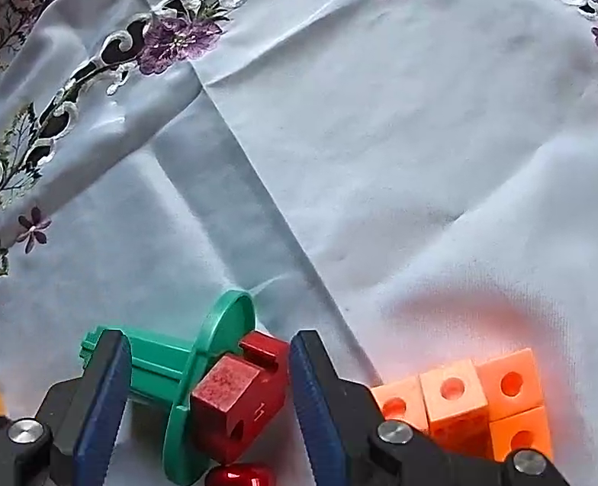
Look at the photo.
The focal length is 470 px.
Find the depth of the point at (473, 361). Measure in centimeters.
Approximately 15.9 cm.
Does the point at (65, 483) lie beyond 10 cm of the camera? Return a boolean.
False
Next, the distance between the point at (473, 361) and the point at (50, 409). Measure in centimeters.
About 13.8 cm, straight-line.
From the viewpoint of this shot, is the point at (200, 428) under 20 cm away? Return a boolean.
True
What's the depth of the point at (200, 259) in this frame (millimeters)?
Estimated at 209 mm.
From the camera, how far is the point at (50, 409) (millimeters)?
It's 79 mm away.
